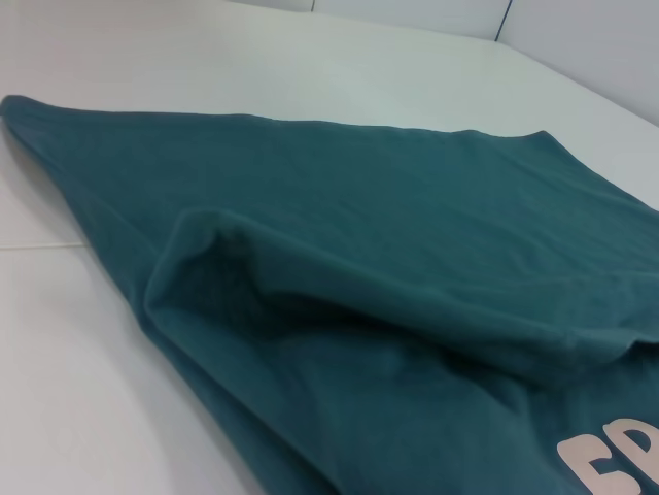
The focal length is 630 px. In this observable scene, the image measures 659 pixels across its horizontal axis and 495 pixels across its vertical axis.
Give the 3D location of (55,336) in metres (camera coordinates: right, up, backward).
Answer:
(-0.112, -0.036, -0.266)

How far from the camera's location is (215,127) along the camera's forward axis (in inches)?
19.12

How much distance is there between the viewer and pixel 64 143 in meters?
0.400

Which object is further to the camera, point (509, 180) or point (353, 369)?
point (509, 180)

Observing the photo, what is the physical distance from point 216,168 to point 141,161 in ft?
0.163

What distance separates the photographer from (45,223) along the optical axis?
33.1cm

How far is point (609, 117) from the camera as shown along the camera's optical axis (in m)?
0.863

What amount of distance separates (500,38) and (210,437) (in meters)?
1.049

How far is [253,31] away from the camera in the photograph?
2.492 feet

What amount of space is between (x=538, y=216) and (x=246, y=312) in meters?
0.299

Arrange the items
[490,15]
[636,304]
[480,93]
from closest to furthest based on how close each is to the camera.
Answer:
1. [636,304]
2. [480,93]
3. [490,15]

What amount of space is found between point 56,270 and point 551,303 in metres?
0.283

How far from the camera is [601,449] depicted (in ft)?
0.946

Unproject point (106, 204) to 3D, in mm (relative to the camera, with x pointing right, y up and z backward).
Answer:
(-121, 26, -354)

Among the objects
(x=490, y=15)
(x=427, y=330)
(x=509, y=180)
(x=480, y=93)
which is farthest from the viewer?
(x=490, y=15)

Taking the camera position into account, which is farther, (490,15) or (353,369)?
(490,15)

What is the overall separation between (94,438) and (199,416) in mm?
40

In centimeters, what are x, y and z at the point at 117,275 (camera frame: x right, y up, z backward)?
(-9.9, -1.2, -30.5)

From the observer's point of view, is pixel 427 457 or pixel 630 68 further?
pixel 630 68

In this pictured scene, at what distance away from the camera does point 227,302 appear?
0.292m

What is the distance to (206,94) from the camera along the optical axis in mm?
548

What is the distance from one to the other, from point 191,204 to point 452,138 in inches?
12.37

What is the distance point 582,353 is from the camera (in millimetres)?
320
